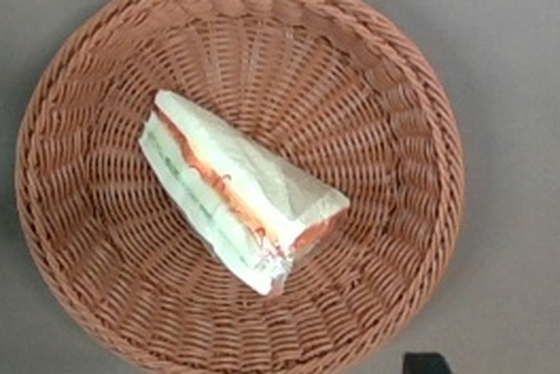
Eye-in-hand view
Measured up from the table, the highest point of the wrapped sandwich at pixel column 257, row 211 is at 11 cm.
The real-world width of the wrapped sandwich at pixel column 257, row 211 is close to 7 cm.
